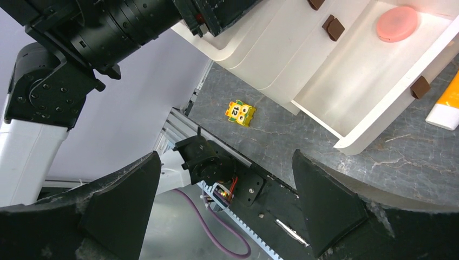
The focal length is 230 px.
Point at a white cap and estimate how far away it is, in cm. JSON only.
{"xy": [444, 115], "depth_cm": 32.0}
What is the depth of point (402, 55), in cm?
38.2
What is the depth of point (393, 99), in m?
0.31
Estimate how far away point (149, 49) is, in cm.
62.9
